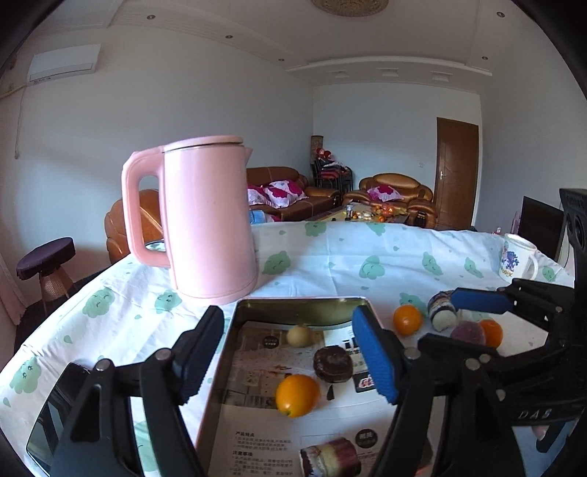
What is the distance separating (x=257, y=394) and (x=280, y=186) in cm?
298.6

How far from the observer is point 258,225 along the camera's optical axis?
1.547 feet

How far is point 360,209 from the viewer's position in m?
2.251

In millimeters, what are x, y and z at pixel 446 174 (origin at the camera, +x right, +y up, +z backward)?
(2968, 1422, -3243)

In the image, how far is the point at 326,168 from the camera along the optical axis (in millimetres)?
3997

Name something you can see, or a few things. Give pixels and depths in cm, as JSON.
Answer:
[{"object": "yellowish fruit", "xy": [299, 335], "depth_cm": 22.6}, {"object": "pink tin", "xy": [294, 306], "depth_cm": 24.8}, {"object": "dark fruit", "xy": [333, 363], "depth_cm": 18.2}, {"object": "pink kettle", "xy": [208, 220], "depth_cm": 26.9}]

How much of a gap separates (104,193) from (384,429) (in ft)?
8.106

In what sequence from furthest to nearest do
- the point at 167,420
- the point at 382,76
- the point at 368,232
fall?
the point at 382,76 → the point at 368,232 → the point at 167,420

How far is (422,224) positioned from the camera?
2.847 m

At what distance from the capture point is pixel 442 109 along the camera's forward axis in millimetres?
2812

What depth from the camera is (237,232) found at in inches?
11.88

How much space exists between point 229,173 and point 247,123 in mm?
3243

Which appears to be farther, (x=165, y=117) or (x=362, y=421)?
(x=165, y=117)

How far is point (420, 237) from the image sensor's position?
432 mm

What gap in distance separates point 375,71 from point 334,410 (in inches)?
179.75

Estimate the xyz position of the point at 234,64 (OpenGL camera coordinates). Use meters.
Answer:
(-0.762, 2.715, -2.360)

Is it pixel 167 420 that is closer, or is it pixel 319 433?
pixel 167 420

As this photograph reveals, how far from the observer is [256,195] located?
244.5 centimetres
